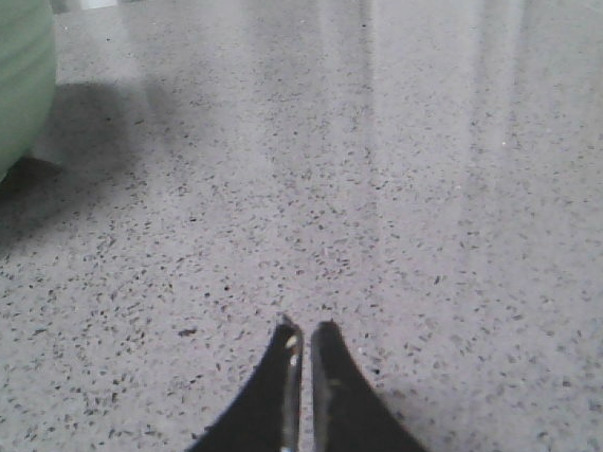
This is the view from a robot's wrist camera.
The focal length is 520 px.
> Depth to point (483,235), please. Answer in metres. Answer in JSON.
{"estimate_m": 0.199}
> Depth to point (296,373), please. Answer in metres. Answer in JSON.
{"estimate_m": 0.091}
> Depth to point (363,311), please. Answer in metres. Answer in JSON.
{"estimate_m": 0.175}
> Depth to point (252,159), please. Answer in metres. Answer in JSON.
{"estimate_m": 0.265}
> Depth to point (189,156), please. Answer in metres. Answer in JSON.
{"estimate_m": 0.275}
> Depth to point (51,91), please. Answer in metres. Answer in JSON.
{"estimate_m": 0.255}
